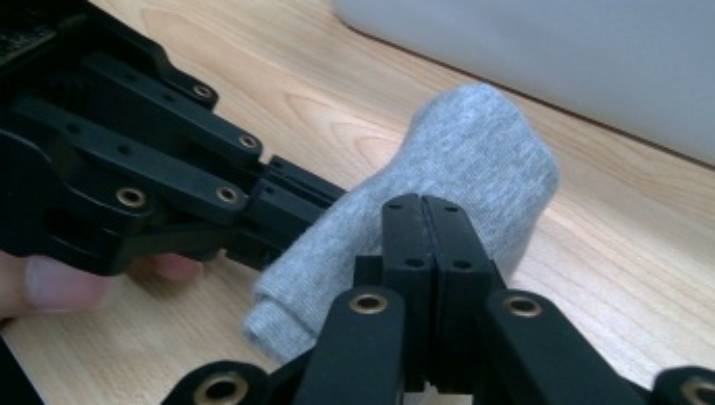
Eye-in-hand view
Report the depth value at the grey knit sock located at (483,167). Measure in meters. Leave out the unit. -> 0.094
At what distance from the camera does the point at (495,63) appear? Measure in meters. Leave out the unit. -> 0.193
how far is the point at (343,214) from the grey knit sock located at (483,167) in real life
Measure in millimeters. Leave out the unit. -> 31
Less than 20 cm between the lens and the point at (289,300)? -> yep
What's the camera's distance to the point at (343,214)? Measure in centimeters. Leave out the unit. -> 9.9
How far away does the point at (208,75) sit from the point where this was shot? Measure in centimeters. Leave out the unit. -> 22.9
